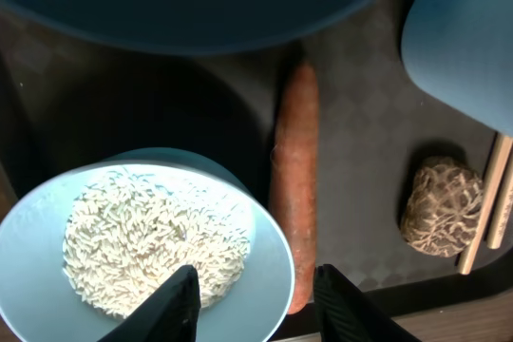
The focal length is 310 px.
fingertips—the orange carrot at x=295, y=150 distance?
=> ~64 millimeters.
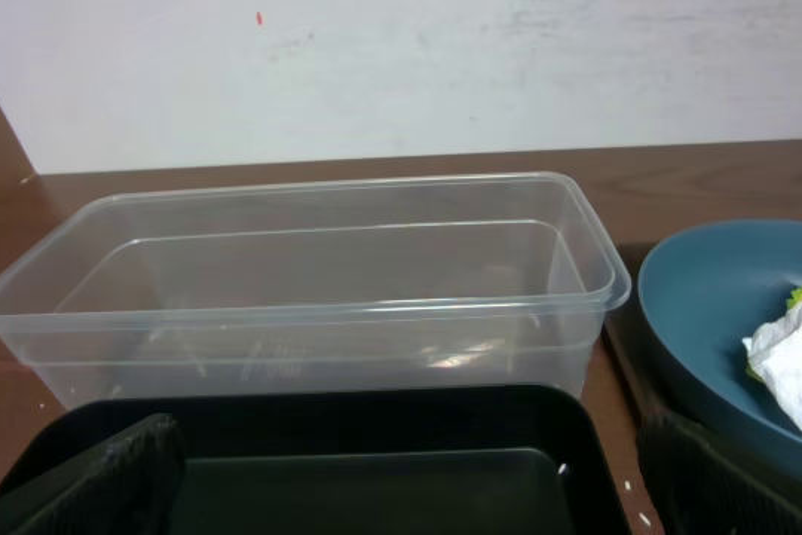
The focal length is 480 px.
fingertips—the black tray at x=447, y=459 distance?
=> ~178 millimeters.
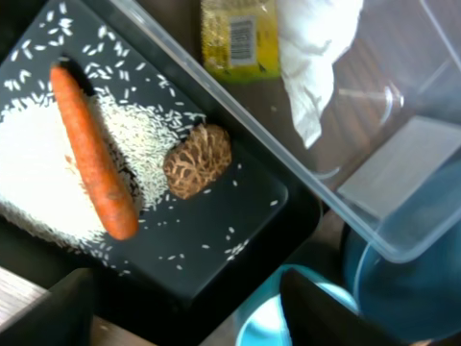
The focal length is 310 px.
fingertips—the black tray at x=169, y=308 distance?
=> ~235 millimeters.
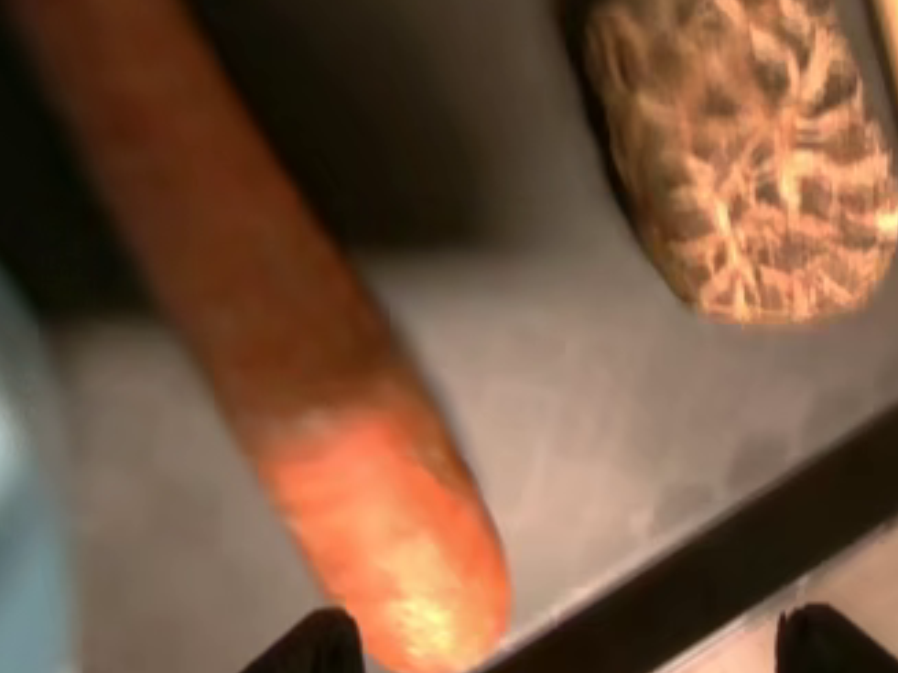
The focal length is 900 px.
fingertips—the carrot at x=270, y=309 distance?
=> ~56 millimeters.
